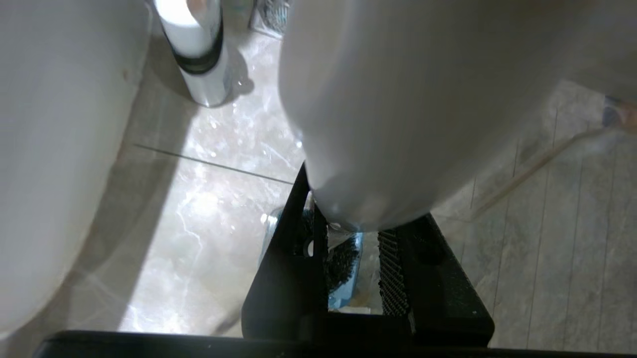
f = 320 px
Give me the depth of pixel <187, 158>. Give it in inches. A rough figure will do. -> 20 inches
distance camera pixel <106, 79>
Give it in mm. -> 444 millimeters
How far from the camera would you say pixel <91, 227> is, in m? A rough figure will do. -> 0.47 meters
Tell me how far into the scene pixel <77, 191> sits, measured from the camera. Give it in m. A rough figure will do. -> 0.44 meters
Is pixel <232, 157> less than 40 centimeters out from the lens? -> nope
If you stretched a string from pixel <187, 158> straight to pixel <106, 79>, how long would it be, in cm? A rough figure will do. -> 15 centimeters
